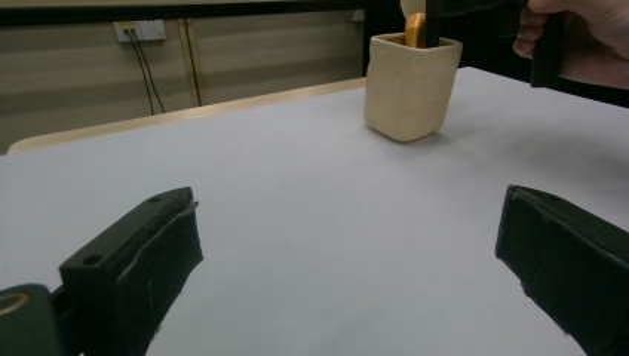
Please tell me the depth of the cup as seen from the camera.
~33.8 centimeters

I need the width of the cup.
~9.9 centimeters

